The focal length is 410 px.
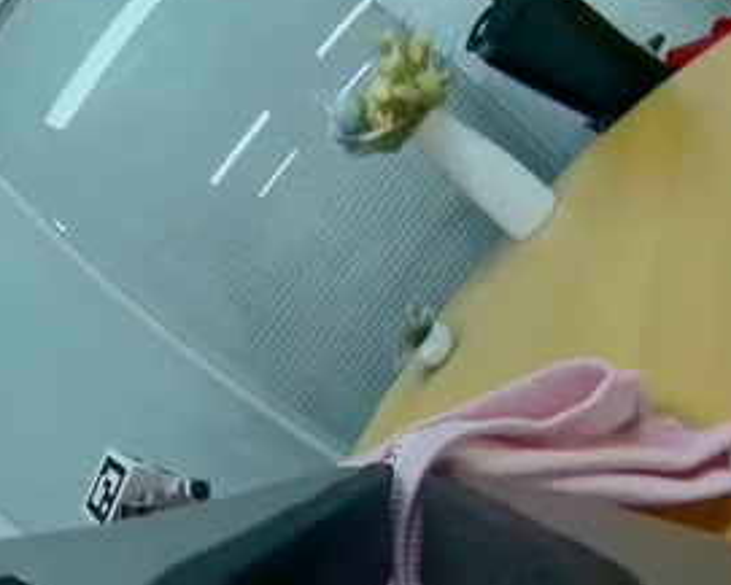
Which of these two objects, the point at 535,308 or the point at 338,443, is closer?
the point at 535,308

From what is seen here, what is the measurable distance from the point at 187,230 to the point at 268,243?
233mm

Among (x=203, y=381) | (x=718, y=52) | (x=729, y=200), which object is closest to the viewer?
(x=729, y=200)

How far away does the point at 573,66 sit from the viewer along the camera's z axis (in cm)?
67.3

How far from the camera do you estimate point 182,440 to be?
1.170m

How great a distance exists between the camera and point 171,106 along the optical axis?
1.028 metres

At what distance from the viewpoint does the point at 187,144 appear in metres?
1.048

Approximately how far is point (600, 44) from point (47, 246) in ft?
4.879

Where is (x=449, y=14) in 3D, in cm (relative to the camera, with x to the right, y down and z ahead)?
(21.9, -78.0, 97.9)

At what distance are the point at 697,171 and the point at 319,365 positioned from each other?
1.020 m

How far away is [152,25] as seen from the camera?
0.983 m

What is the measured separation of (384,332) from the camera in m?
1.143

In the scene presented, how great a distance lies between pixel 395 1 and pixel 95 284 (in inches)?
46.12

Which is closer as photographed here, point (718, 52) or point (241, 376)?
point (718, 52)

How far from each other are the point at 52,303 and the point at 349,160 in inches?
39.10

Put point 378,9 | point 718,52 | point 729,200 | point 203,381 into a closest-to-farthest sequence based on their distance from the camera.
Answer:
point 729,200, point 718,52, point 378,9, point 203,381

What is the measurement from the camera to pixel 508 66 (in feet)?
2.784

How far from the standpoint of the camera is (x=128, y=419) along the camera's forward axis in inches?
45.63

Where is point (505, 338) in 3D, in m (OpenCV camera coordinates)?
(0.158, 0.054, 0.444)

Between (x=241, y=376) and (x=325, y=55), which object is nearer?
(x=325, y=55)

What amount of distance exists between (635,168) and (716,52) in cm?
21.8

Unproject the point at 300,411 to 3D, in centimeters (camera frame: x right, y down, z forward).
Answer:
(-19.3, 34.9, 118.4)

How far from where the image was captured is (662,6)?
3.128 ft
